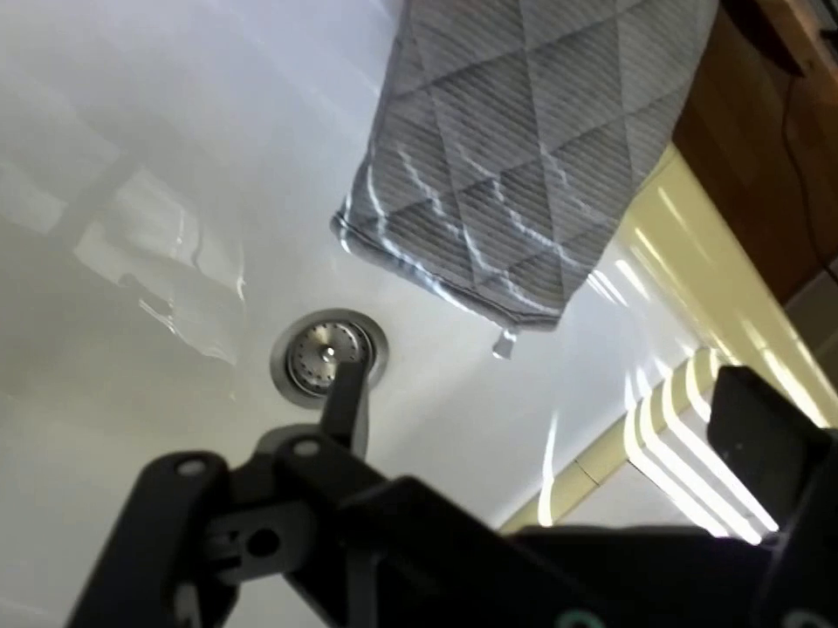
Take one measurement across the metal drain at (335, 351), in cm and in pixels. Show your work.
Actual size ≈ 11.0 cm
Opposite edges: (272, 377), (383, 333)
Size in pixels = √((383 - 272)² + (377 - 333)²) = 119 px
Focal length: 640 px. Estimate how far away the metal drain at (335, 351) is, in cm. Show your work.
Distance = focal length × actual size / size in pixels = 640 × 11.0 / 119 = 59.2 cm
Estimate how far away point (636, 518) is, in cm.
55.2
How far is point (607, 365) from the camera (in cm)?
51.7
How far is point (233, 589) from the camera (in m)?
0.11
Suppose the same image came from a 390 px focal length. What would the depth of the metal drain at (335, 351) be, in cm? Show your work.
Distance = focal length × actual size / size in pixels = 390 × 11.0 / 119 = 36.1 cm
